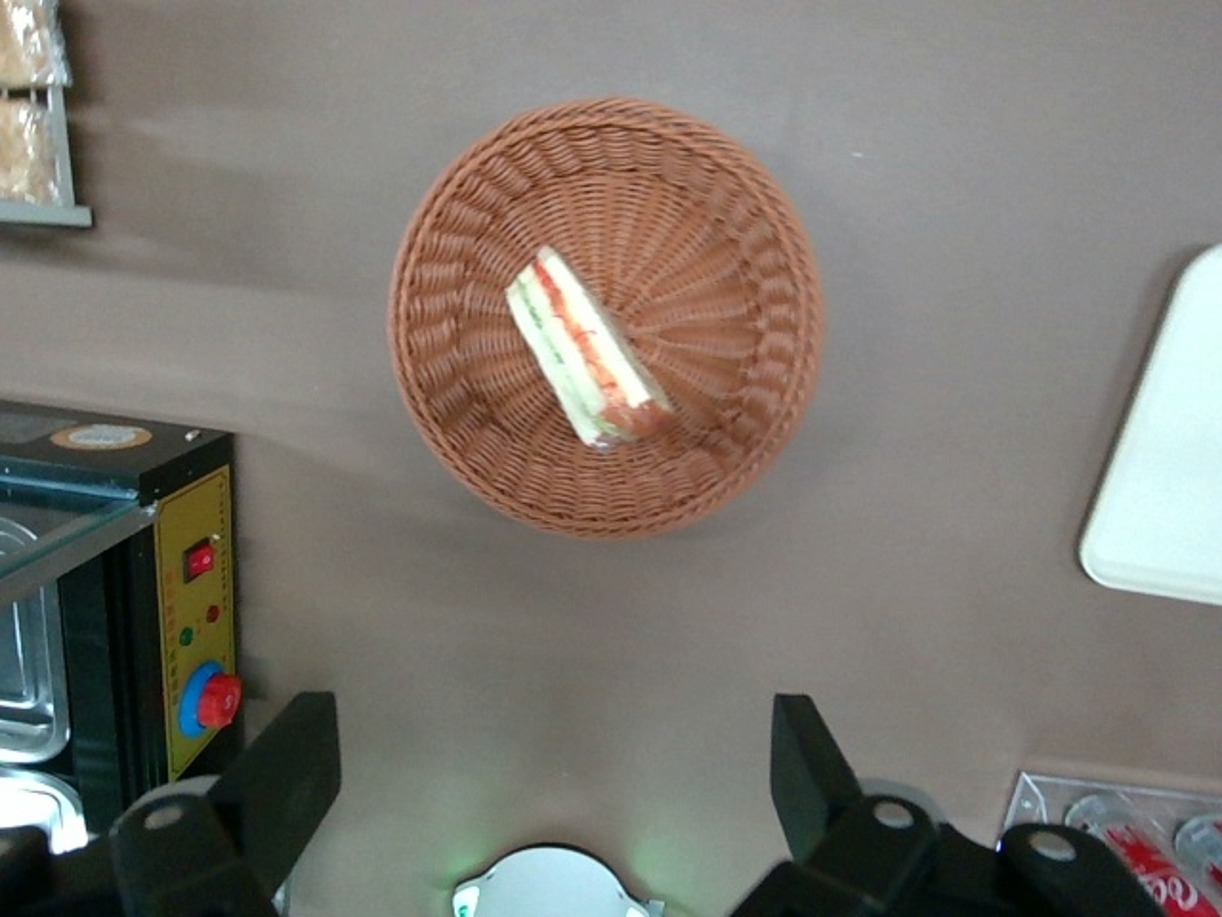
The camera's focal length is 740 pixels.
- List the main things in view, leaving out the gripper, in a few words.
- basket, sandwich, black and yellow appliance, white tray, drink cans, wrapped bread
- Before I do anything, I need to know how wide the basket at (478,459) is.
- 0.293 metres
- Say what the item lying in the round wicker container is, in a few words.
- a wrapped sandwich
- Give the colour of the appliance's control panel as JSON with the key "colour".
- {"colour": "yellow"}
